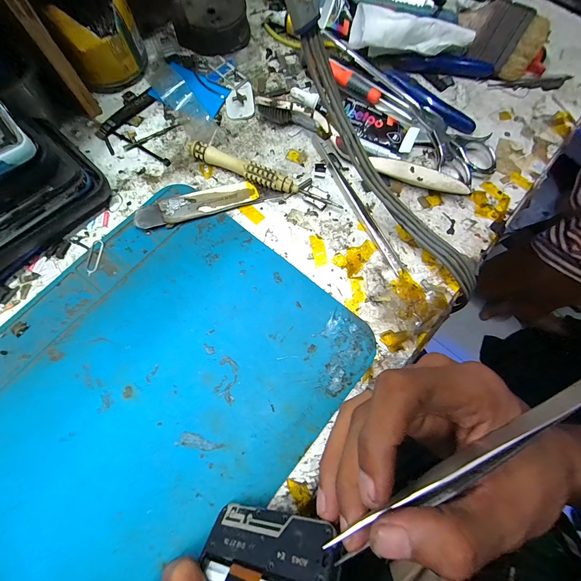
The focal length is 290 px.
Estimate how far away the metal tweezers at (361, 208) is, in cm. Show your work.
Opposite edges: (314, 136), (400, 274)
True size across the view ≈ 12.5 cm
Apparent size = √((400 − 314)² + (274 − 136)²) = 163 px
Distance = focal length × true size ÷ apparent size = 290 × 12.5 ÷ 163 = 22.2 cm
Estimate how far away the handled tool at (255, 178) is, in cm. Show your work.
Opposite edges: (189, 152), (340, 205)
True size across the view ≈ 12.3 cm
Apparent size = √((340 − 189)² + (205 − 152)²) = 160 px
Distance = focal length × true size ÷ apparent size = 290 × 12.3 ÷ 160 = 22.3 cm
